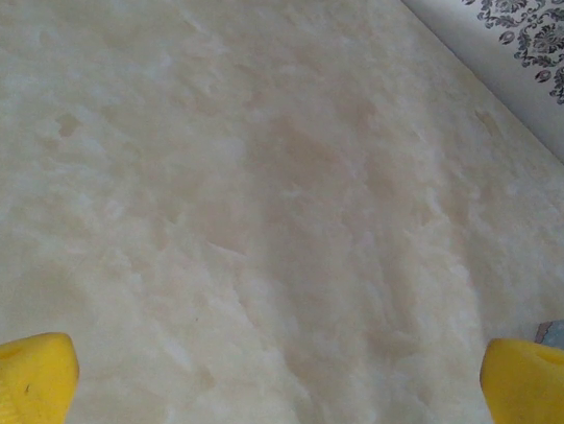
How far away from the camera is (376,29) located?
0.397 metres

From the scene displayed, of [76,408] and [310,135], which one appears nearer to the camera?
[76,408]

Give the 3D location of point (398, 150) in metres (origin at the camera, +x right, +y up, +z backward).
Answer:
(0.097, 0.051, -0.341)

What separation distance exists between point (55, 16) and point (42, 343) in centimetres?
22.0

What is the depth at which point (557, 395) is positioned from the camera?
0.236 feet

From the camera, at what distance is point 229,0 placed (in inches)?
12.21

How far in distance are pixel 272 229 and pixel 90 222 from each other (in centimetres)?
10.2

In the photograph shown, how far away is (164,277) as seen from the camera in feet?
0.679

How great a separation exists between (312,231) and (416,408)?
0.414 ft

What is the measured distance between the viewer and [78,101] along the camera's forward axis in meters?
0.219

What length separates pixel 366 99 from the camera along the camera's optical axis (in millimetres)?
346

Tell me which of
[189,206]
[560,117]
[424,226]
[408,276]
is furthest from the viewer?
[560,117]

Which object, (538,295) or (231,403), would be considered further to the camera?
(538,295)

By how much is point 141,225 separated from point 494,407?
0.570 ft

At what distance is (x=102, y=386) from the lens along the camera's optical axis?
176 mm

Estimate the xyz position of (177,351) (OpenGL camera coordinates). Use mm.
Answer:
(-50, -67, -197)

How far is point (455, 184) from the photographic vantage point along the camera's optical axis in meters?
0.363

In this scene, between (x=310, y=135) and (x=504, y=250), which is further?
(x=504, y=250)

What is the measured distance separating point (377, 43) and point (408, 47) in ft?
0.147

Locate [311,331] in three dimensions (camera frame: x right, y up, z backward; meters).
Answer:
(0.017, -0.069, -0.236)

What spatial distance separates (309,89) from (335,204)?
9.6cm

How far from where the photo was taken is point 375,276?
10.90 inches

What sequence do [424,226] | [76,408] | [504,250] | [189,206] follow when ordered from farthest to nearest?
1. [504,250]
2. [424,226]
3. [189,206]
4. [76,408]
